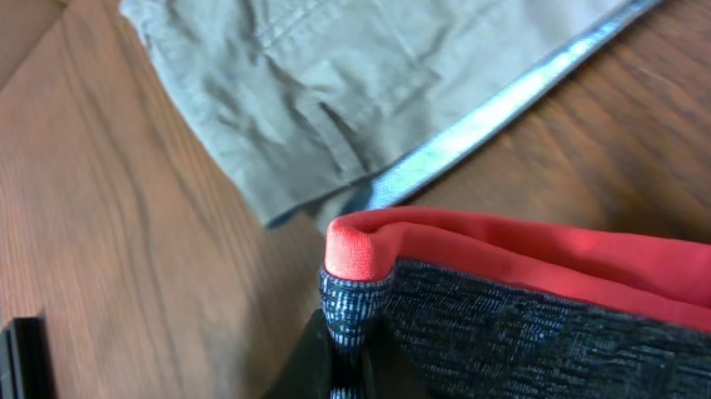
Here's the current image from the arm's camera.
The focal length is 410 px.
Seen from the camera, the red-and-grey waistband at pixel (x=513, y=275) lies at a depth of 11 cm.
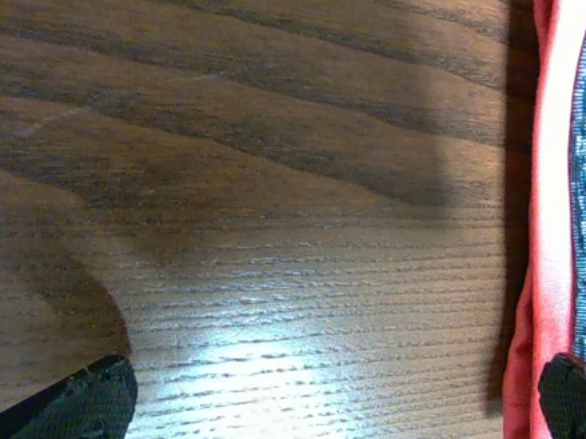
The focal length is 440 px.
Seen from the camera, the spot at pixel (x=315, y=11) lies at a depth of 10 cm.
